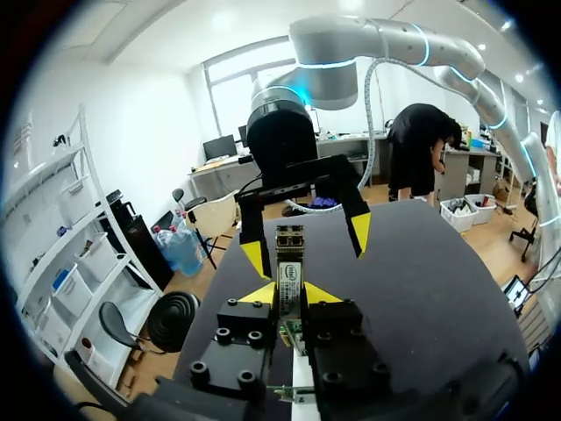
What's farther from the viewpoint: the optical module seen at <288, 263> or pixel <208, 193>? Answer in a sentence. Looking at the optical module seen at <288, 263> and pixel <208, 193>, the one further back is pixel <208, 193>.
